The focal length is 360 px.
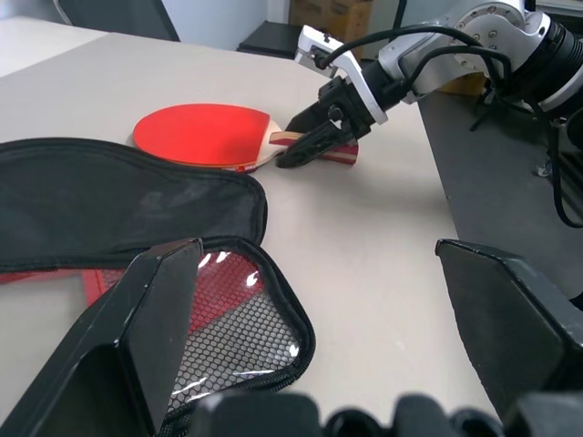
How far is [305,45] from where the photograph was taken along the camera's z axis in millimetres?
340

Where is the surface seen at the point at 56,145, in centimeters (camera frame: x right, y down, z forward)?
(-24.5, -7.7, 36.4)

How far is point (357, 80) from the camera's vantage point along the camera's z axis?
325 millimetres

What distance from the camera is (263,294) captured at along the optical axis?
9.77 inches

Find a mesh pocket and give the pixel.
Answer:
(229,319)

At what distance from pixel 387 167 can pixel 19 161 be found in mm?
376

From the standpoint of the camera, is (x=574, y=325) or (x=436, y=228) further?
(x=436, y=228)

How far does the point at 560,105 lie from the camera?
29.7cm

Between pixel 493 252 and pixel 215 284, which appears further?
pixel 215 284

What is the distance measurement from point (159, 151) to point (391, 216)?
0.248m

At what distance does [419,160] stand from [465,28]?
16.2 cm

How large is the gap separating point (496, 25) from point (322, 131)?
6.52 inches

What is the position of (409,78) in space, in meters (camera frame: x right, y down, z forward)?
(0.106, -0.128, 0.321)

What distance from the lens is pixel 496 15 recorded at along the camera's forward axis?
27.4cm

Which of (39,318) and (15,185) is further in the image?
(15,185)

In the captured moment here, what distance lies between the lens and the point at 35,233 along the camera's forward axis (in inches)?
10.62

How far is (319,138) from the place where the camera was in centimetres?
35.9

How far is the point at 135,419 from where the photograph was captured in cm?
6.5
